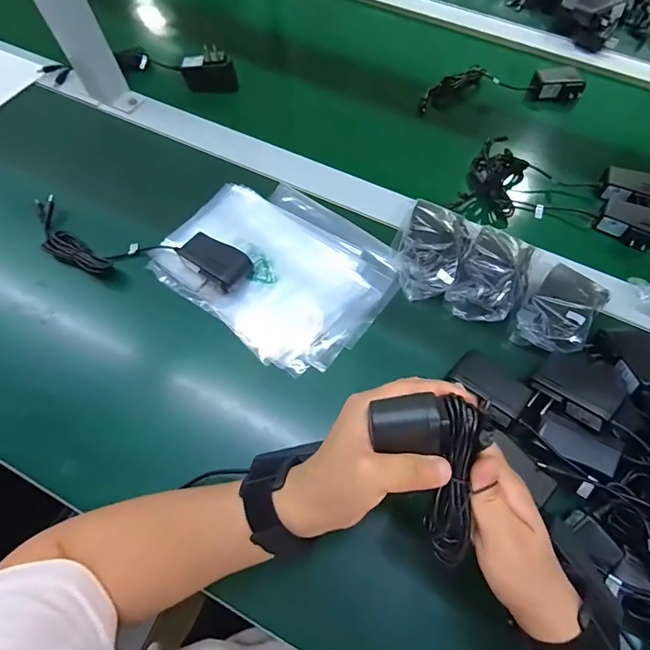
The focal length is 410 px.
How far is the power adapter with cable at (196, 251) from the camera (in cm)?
45.3
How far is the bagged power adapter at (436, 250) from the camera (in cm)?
45.9
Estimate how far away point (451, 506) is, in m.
0.22
